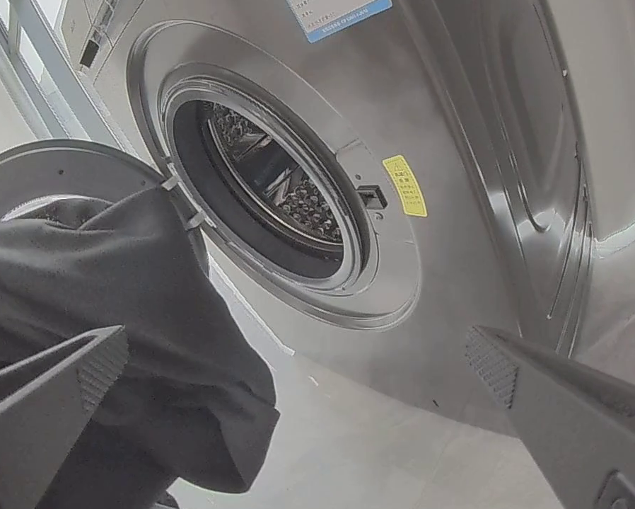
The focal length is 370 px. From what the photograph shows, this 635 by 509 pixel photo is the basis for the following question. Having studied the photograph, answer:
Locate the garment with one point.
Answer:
[40,337]

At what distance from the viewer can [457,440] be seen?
1.845 ft

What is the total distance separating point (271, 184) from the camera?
61.8 centimetres

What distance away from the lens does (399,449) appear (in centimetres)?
60.1

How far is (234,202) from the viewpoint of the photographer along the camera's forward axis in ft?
1.938

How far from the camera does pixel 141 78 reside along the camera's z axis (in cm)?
40.1

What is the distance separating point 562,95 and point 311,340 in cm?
57.6

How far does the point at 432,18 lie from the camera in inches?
6.73

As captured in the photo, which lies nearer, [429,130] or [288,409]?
[429,130]

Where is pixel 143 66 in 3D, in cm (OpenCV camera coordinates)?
(-21.6, -21.9, 37.7)

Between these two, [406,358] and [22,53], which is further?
[22,53]

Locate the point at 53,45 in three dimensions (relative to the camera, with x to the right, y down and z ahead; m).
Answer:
(-1.904, -1.363, 1.929)

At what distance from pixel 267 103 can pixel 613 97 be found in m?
0.554

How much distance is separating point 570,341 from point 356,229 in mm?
374

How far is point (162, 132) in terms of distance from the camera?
483 mm

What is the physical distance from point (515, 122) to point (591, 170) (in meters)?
0.402

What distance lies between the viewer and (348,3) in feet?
0.569

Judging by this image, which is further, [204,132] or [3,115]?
[3,115]
